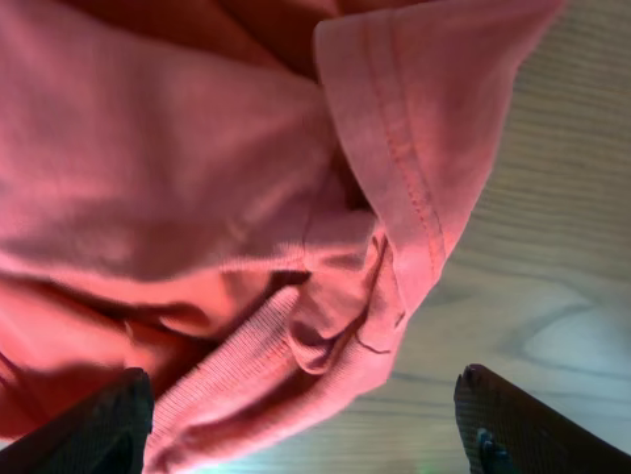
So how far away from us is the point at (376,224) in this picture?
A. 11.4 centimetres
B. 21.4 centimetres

A.

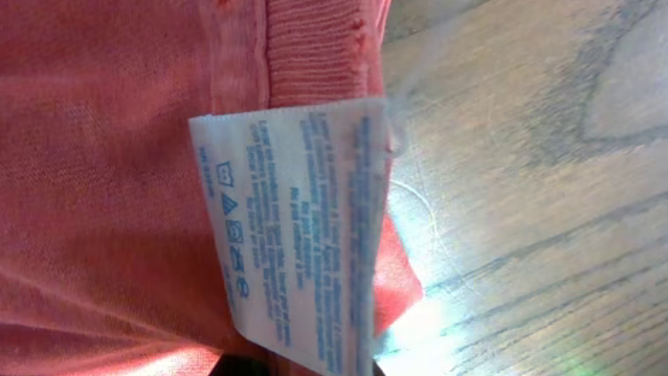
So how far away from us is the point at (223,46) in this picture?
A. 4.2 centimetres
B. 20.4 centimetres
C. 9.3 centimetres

C.

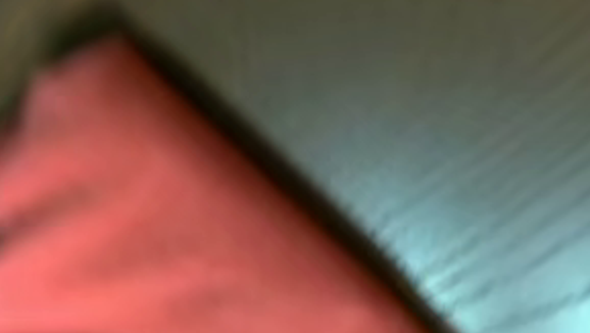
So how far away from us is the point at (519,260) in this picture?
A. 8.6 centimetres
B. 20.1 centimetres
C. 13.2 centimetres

B.

